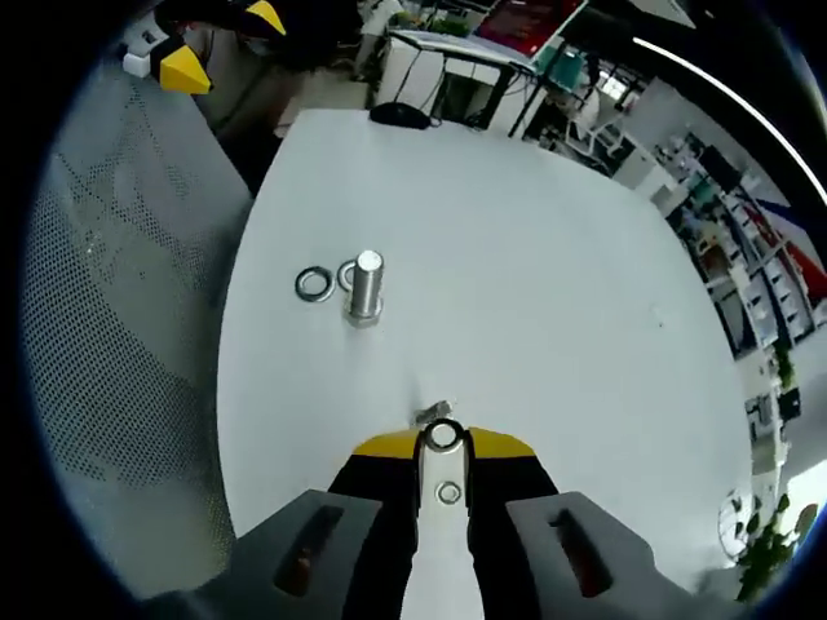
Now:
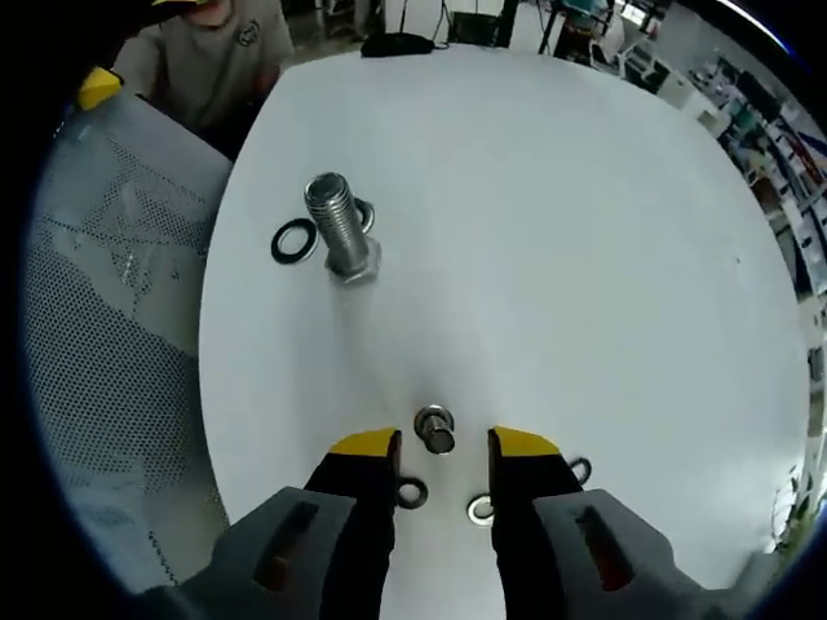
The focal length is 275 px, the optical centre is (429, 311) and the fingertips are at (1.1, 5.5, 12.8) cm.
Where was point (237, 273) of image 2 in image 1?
[260, 300]
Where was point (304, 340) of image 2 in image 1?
[320, 364]
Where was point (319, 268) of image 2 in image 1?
[334, 309]
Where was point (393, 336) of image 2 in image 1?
[389, 367]
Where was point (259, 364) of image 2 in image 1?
[278, 380]
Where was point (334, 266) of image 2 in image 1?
[351, 311]
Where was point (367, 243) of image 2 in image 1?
[377, 297]
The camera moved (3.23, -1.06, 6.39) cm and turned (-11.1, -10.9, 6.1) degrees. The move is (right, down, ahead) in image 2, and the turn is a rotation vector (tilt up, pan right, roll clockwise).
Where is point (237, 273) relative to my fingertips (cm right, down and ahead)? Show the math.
In image 1: (260, 300)
Lens distortion: too large to triangulate
Depth by eye ≈ 16.3 cm
Right of the camera ≈ -14.1 cm
Down from the camera ≈ -2.8 cm
Offset = (right, down, depth) - fingertips = (-14.1, -2.8, 16.3) - (1.1, 5.5, 12.8) = (-15.2, -8.3, 3.5) cm
If I closed now, would that point be between the fingertips? no
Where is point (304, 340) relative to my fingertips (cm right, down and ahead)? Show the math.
In image 1: (320, 364)
Lens distortion: small
With the camera's turn undone = (320, 364) rotated by (11.1, 10.9, -6.1) degrees = (382, 316)
Disparity in x = 382 - 304 = 78 px
Pixels from centre = 382 - 429 = -47 px
Depth = (focal length × move right - pixels from centre × move ahead) / disparity = (275 × 3.23 - (-47) × 6.39) / 78 = (888.25 - (-300.33)) / 78 = 1188.58 / 78 = 15.2 cm
Right of the camera ≈ -7.6 cm
Down from the camera ≈ 1.7 cm
Offset = (right, down, depth) - fingertips = (-7.6, 1.7, 15.2) - (1.1, 5.5, 12.8) = (-8.7, -3.8, 2.4) cm
If I closed now, would that point be between the fingertips? no
